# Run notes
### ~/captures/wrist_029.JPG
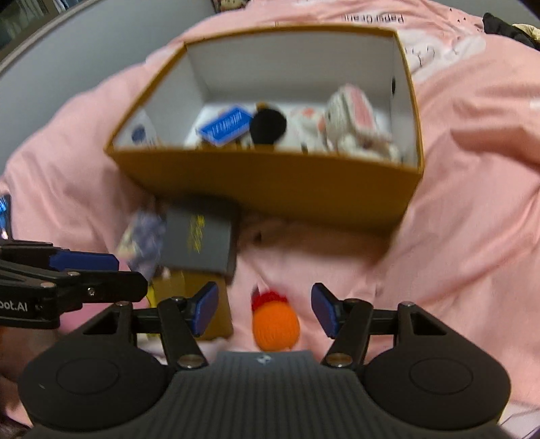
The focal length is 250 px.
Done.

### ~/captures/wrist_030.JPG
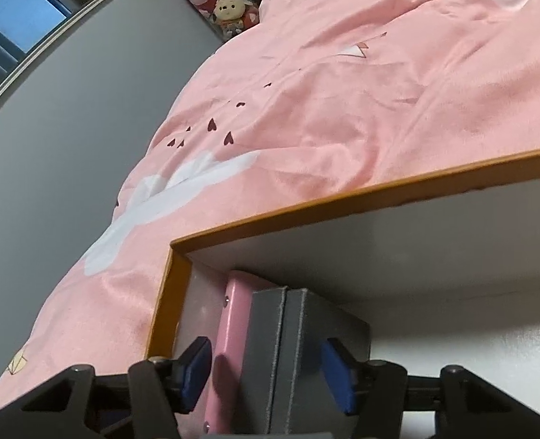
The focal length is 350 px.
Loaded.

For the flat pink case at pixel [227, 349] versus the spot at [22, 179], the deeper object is the spot at [22, 179].
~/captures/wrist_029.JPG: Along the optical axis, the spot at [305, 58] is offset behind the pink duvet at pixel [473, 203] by 14.2cm.
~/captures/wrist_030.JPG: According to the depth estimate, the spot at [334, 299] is 20.8cm from the camera.
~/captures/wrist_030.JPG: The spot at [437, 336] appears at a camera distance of 17.6cm.
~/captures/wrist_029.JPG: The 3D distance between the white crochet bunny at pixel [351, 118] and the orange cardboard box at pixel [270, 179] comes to 8.8cm.
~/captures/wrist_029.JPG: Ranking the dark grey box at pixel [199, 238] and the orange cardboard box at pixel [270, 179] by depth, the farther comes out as the dark grey box.
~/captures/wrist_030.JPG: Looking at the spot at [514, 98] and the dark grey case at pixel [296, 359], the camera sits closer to the dark grey case at pixel [296, 359].
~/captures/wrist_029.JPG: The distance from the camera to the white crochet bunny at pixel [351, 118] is 19.3cm.
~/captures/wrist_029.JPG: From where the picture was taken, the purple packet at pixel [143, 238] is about 26.5cm away.
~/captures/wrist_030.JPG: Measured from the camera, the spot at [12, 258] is 89.1cm away.
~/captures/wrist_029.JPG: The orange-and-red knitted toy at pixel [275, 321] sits 20.2cm from the camera.
